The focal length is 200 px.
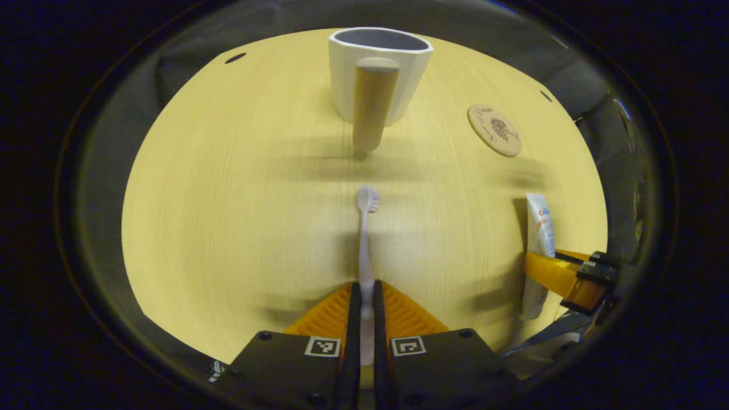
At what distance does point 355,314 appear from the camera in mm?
92

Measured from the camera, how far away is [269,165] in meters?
0.15

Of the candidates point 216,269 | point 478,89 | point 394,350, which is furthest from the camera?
point 478,89

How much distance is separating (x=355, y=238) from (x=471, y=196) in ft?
0.38

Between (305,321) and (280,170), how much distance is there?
13.5 centimetres

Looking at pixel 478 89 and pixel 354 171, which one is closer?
pixel 354 171

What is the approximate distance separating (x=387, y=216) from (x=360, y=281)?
0.06 m

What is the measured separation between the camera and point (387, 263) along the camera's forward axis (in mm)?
142

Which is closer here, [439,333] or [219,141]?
[439,333]

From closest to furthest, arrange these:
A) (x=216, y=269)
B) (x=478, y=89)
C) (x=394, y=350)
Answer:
(x=394, y=350)
(x=216, y=269)
(x=478, y=89)

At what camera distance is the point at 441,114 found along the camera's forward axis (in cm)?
18.2

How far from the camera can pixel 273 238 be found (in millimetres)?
140

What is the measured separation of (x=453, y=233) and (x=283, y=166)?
0.16 metres

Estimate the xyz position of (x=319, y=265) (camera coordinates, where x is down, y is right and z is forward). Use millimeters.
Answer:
(53, -35, 138)

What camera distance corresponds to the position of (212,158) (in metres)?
0.15

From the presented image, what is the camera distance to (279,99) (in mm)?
173

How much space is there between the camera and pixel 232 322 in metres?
0.12

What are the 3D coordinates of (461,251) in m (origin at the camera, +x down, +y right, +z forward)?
(0.047, 0.086, 0.148)

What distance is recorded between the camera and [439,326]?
75 millimetres

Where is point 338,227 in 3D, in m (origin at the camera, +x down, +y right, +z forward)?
(0.020, -0.020, 0.146)

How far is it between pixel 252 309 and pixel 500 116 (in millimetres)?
386

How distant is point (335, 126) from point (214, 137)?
0.482ft

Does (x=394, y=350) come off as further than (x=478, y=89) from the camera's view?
No
